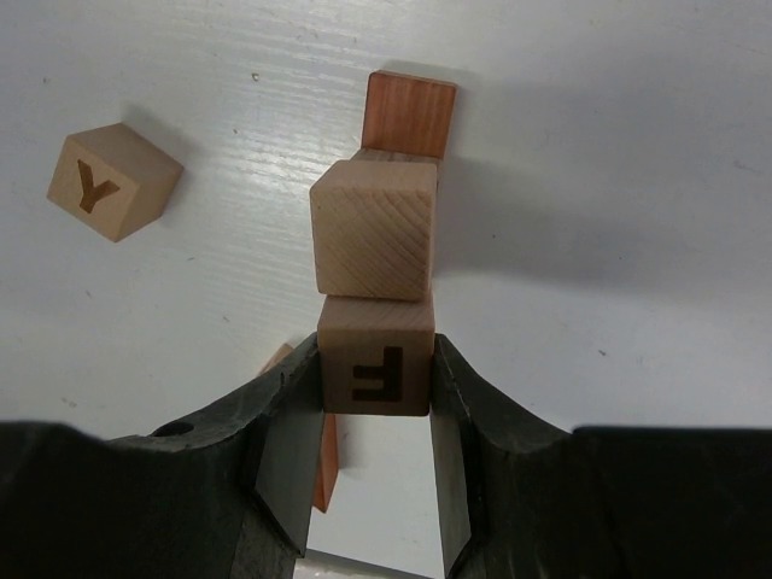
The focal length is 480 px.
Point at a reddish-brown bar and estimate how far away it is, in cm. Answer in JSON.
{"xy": [410, 113], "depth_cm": 16.2}
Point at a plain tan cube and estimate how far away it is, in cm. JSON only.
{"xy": [370, 229], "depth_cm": 11.8}
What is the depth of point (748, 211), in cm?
17.5
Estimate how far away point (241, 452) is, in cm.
6.7
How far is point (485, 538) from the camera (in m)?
0.064
